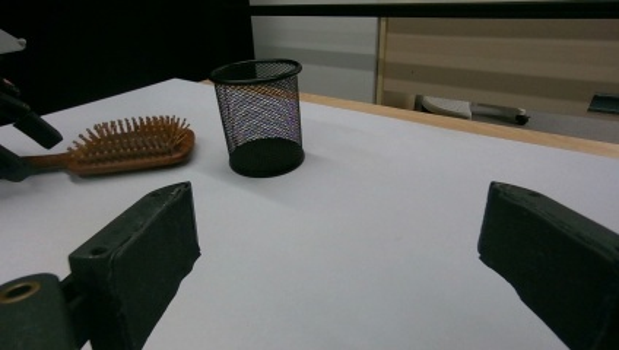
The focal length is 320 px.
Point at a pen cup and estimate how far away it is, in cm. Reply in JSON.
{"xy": [256, 85], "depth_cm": 27.6}
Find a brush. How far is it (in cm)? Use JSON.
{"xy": [137, 143], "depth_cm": 35.7}
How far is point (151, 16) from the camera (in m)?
1.39
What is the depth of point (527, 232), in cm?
8.0
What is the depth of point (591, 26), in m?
1.01
